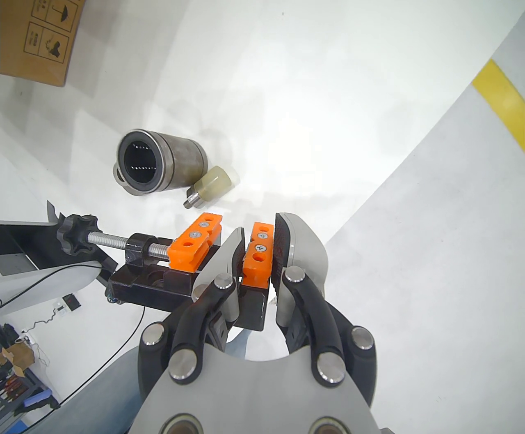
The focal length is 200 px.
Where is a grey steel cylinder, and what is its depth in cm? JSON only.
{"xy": [157, 171], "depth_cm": 15.9}
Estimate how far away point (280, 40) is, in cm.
16.9
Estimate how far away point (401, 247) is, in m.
0.747
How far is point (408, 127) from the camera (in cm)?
16.5
